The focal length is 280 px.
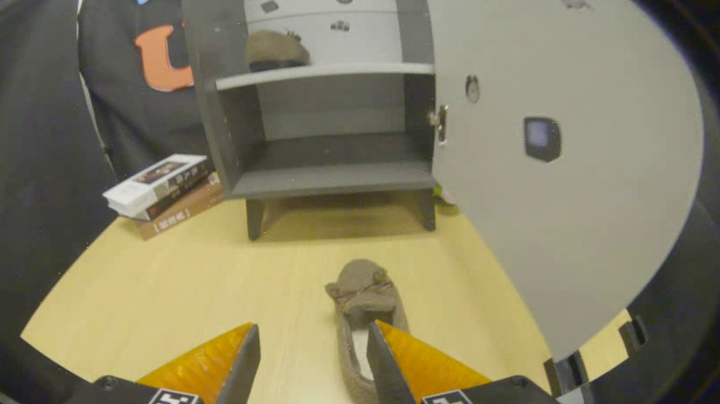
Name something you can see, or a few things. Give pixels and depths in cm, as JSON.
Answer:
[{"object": "bench", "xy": [180, 292], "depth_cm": 37.4}]

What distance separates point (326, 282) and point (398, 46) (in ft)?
1.932

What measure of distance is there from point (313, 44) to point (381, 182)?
399 millimetres

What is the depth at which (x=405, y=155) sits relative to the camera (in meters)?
0.551

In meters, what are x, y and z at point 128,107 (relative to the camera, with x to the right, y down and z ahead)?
(-0.796, -0.413, 0.688)

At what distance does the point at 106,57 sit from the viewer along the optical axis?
1.815 ft

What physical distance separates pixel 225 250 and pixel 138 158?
702 mm

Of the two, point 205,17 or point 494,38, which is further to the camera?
point 205,17

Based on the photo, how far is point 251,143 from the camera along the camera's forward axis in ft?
1.812

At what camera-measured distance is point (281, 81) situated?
591 mm

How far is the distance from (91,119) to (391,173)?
1.118 m

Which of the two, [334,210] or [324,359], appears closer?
[324,359]

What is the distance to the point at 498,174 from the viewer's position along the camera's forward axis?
0.261 meters

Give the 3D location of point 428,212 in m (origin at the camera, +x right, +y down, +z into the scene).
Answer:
(0.134, 0.022, 0.537)

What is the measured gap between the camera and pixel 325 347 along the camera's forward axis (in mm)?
304

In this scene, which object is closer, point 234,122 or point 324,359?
point 324,359

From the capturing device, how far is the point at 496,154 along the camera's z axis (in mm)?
258

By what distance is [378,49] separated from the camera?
0.552 meters
